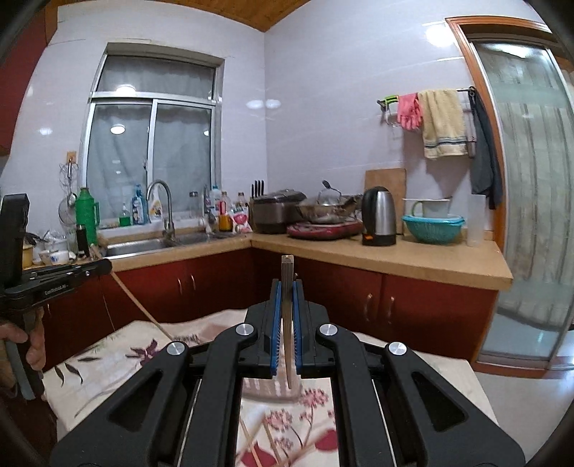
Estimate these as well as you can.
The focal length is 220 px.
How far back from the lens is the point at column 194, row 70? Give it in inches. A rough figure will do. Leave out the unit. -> 59
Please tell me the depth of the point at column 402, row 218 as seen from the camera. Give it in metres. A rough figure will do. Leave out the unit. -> 0.86
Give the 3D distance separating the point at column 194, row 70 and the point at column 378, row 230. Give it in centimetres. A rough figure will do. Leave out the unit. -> 203
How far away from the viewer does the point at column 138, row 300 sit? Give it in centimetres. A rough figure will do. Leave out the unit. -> 76
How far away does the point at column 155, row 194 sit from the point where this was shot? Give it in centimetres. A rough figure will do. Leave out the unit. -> 131
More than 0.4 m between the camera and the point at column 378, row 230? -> Yes.
